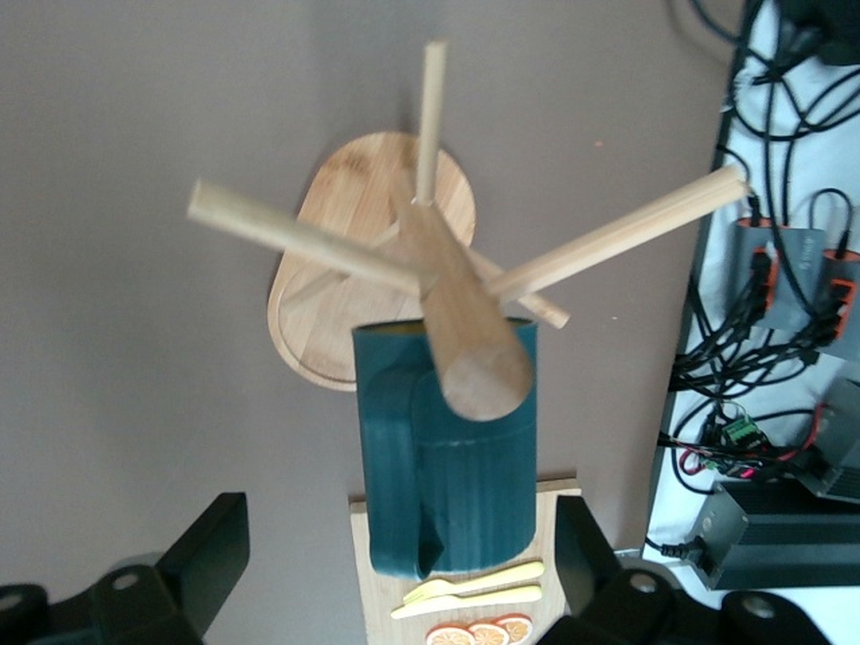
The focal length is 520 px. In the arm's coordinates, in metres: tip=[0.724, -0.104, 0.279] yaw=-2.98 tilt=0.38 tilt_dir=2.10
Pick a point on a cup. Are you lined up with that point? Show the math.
Cup: at (449, 477)
Going straight down, the gripper lands at: (398, 500)
Offset right in the picture ~ 0.016 m
Offset up in the picture ~ 0.007 m
Picture right, in the arm's axes = (cos(yaw), sin(yaw)) = (cos(-2.98), sin(-2.98)) = (-0.987, -0.161)
Picture up, in the arm's axes = (-sin(yaw), cos(yaw)) = (0.161, -0.987)
Move = offset right * picture right + offset up * picture up = 0.016 * (-0.987, -0.161) + 0.007 * (0.161, -0.987) = (-0.015, -0.009) m
Goal = tip + move = (0.724, -0.104) + (-0.015, -0.009) = (0.709, -0.113) m
Length of the move = sqrt((-0.015)**2 + (-0.009)**2) = 0.017 m
Lined up (within 0.02 m)? 0.017 < 0.02, so yes
